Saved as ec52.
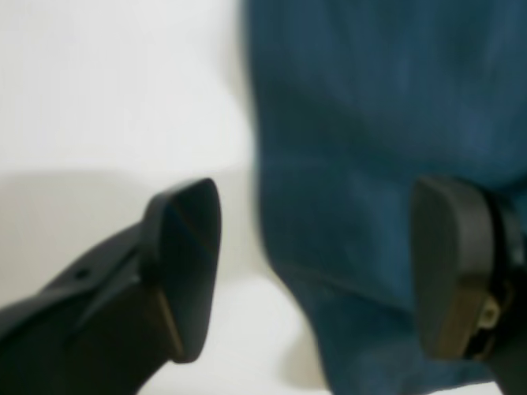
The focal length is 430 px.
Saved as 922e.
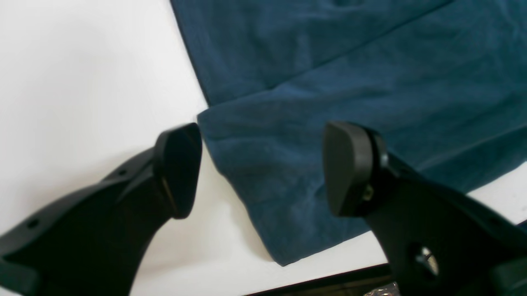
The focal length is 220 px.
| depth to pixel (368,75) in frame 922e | 15.8 centimetres |
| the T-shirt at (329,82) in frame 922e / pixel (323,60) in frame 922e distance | 1.6 centimetres |
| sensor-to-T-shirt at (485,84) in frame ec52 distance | 12.1 centimetres |
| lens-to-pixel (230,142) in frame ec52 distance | 14.7 centimetres |
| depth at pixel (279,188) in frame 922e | 18.0 centimetres |
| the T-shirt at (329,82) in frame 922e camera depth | 16.1 centimetres |
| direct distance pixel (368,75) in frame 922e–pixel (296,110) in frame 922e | 5.6 centimetres |
